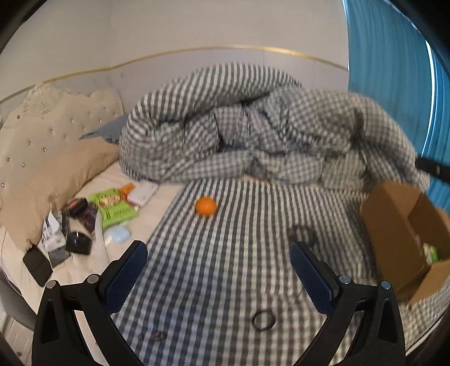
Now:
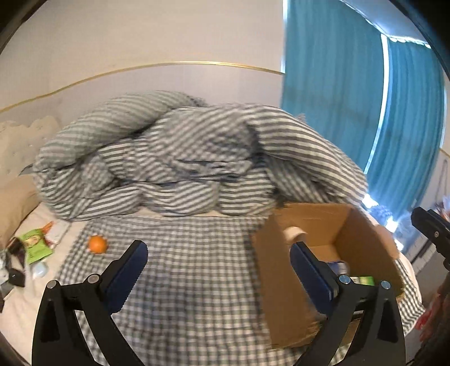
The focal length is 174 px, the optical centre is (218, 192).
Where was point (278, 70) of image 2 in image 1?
[344, 66]
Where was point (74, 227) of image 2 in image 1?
[162, 190]
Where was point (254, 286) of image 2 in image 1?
[361, 248]
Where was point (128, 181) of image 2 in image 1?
[235, 147]
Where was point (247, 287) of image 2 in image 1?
[357, 249]
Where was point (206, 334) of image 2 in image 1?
hidden
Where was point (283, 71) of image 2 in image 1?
[348, 68]
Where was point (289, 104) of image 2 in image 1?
hidden
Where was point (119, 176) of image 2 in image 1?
[227, 140]
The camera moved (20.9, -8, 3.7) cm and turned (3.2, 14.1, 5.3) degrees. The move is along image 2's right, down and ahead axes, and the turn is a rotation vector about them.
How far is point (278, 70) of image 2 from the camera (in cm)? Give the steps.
Match in image 1: (344, 66)
Lens distortion: too large to triangulate
Estimated depth ~ 105.2 cm
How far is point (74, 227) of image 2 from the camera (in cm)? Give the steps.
Match in image 1: (162, 190)
Lens distortion: too large to triangulate
Estimated depth ~ 44.4 cm
